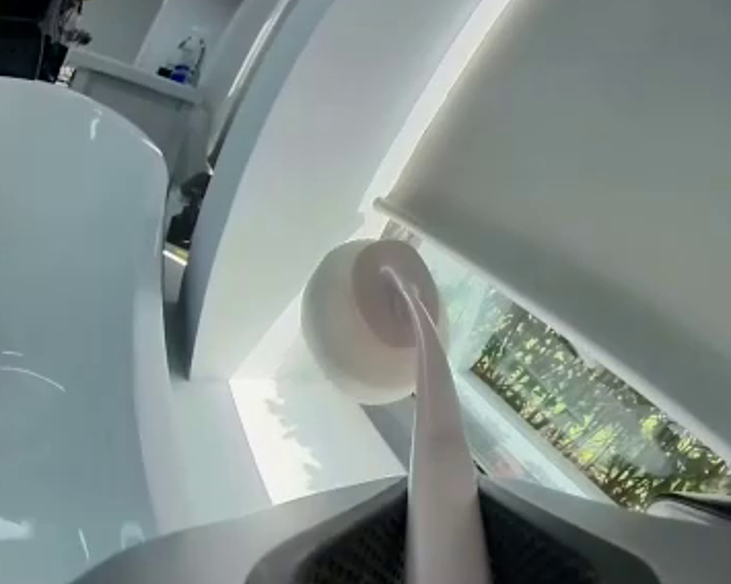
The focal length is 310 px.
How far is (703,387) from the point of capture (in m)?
0.122

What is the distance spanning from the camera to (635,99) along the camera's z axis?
19.4 centimetres

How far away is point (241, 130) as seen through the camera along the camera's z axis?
40.2cm

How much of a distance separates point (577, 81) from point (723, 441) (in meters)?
0.345

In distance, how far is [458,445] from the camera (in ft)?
0.293

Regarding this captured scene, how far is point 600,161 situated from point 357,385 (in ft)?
0.884

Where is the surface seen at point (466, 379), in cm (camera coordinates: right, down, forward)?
(26.8, 23.8, 78.8)

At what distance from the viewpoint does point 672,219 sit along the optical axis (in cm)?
16.2

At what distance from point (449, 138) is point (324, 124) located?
0.147 meters

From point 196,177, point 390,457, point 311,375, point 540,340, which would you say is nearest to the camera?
point 390,457

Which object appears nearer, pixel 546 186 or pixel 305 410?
pixel 546 186

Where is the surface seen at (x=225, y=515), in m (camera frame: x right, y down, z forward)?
(-0.163, 0.229, 0.285)

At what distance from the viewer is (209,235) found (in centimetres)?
42.5

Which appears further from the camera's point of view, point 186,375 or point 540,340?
point 540,340

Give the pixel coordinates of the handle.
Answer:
(443, 527)

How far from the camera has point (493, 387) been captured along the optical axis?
2.350 feet

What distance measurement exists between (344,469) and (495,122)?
47.7 cm

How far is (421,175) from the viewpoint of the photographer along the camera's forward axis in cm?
37.9
